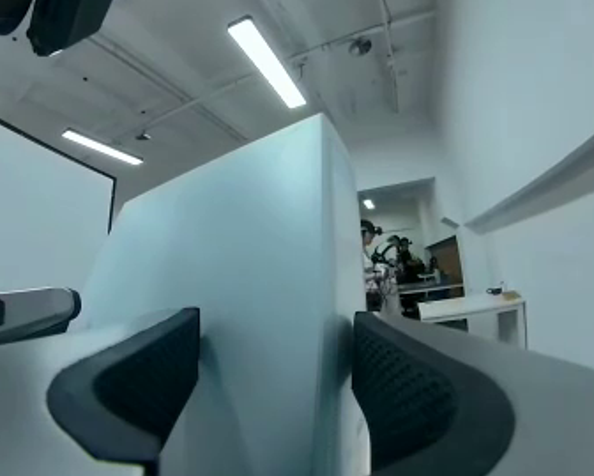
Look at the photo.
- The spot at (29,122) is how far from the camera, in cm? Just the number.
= 298.8
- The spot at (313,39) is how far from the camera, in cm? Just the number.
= 208.4
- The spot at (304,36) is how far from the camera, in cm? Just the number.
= 196.5
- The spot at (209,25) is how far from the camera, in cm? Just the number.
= 195.3
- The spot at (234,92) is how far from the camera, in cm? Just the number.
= 299.7
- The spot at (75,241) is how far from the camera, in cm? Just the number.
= 96.4
